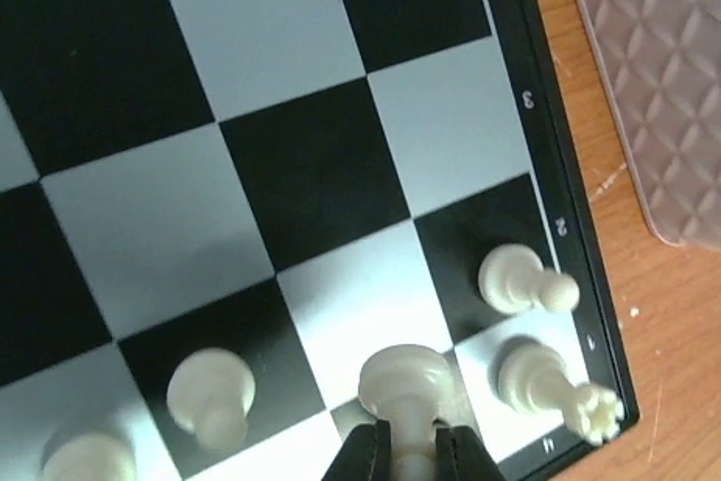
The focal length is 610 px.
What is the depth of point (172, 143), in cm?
11.1
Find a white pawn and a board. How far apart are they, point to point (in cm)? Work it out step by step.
White pawn: at (516, 282), depth ≈ 13.4 cm
Board: at (240, 111), depth ≈ 11.6 cm
Difference in the image plane ≈ 6.5 cm
Depth difference = 13.4 - 11.6 = 1.8 cm
Total distance = √(difference in the image plane² + depth difference²) = √(6.5² + 1.8²) = 6.7 cm
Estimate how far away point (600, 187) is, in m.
0.172
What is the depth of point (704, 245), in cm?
16.7
